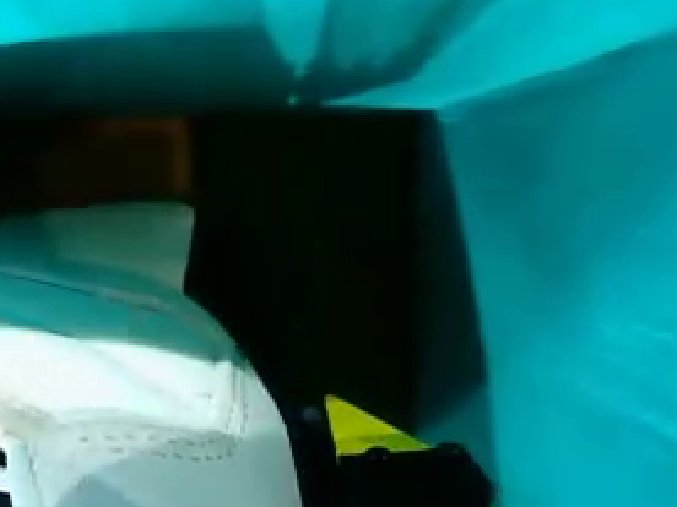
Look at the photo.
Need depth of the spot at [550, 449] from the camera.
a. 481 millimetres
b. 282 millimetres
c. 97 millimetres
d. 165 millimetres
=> c
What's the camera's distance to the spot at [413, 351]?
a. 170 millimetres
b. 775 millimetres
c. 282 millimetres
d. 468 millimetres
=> a
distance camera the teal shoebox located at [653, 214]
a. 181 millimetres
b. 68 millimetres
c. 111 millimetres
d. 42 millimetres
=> b
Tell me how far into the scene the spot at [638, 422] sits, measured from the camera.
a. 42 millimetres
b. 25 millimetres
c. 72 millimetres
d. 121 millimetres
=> c
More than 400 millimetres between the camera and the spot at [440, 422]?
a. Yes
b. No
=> b
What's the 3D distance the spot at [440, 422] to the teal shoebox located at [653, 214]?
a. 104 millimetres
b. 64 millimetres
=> a
